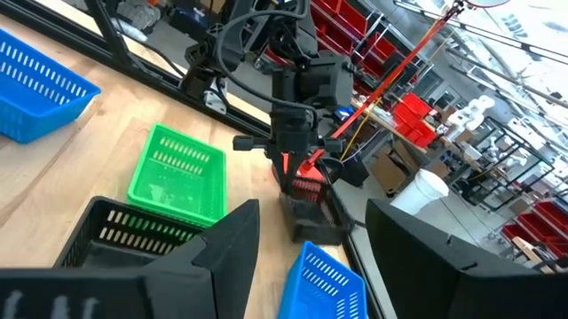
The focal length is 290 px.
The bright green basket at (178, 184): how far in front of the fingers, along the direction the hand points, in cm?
28 centimeters in the pointing direction.

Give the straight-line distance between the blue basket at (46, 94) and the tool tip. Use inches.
That's about 18 inches.

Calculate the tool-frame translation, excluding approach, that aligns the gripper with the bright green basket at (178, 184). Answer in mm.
Move the gripper 168 millimeters to the left and 125 millimeters down.

